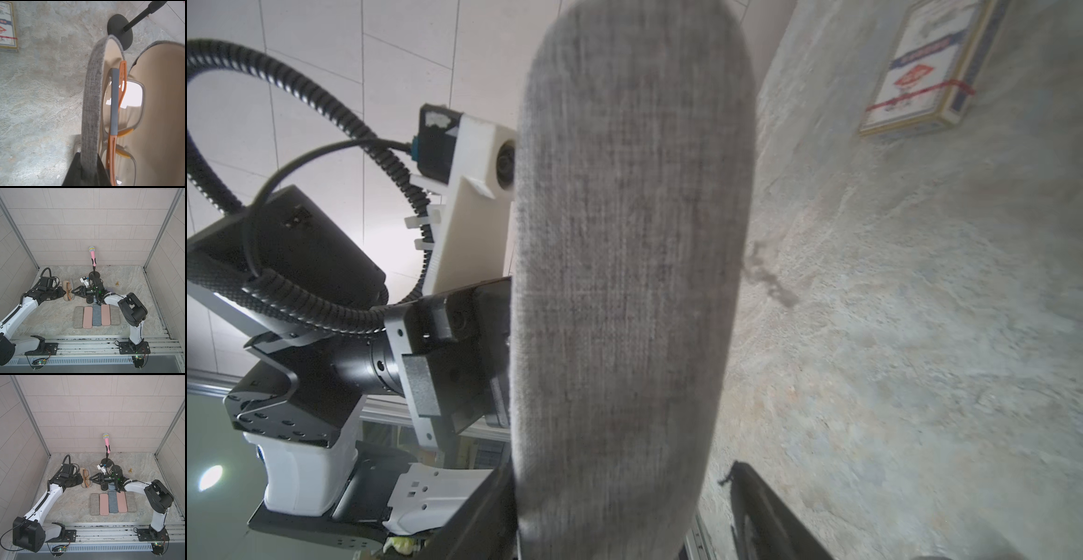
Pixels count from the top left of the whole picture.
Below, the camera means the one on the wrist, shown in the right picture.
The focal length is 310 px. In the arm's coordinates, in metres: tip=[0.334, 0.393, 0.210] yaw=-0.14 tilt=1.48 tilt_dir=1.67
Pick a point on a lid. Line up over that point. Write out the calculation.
Lid: at (623, 266)
Going straight down, the gripper lands at: (1031, 546)
Gap right in the picture ≈ 0.061 m (measured in the arm's xy plane; from this camera angle, the point appears left of the landing spot)
Gap up in the picture ≈ 0.009 m
Picture right, in the arm's axes = (cos(yaw), sin(yaw)) = (cos(-0.14), sin(-0.14)) = (0.990, -0.140)
Picture up, in the arm's axes = (-sin(yaw), cos(yaw)) = (0.140, 0.990)
Move = gap right × picture right + gap up × picture up = 0.061 × (0.990, -0.140) + 0.009 × (0.140, 0.990) = (0.062, 0.000) m
Goal = tip + move = (0.334, 0.393) + (0.062, 0.000) = (0.396, 0.393) m
Length of the move = √(0.062² + 0.000²) = 0.062 m
Lined up to begin with (within 0.02 m)? 0.062 ≥ 0.02, so no
